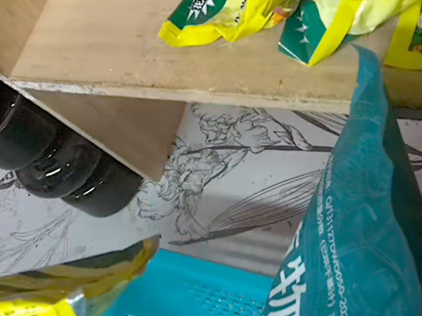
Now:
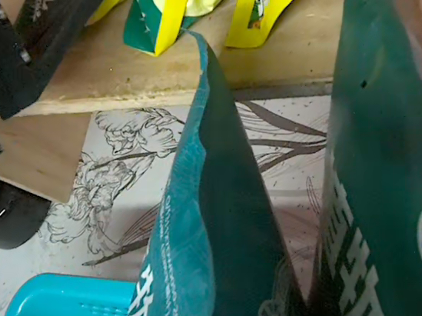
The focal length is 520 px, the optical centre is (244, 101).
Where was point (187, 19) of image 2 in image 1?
[348, 36]
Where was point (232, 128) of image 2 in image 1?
[397, 144]
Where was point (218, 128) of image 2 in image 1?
[395, 143]
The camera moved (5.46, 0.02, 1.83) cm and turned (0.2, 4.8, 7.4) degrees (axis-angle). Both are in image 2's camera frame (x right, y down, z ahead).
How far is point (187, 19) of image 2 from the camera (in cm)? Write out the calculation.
Same point in image 1: (348, 36)
Lens distortion: small, but non-square pixels can throw off triangulation
Depth ≈ 25.3 cm
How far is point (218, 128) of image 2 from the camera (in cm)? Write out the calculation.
Same point in image 1: (395, 143)
Lens distortion: small
Without the rotation = (395, 143) rotated by (-0.2, -4.8, -7.4) degrees = (353, 127)
Disparity in x = 353 - 218 = 135 px
Pixels from centre = 353 - 244 = 109 px
Depth = (focal length × move right - pixels from centre × move ahead) / disparity = (520 × 5.46 - 109 × 1.83) / 135 = (2839.2 - 199.47) / 135 = 2639.73 / 135 = 19.6 cm
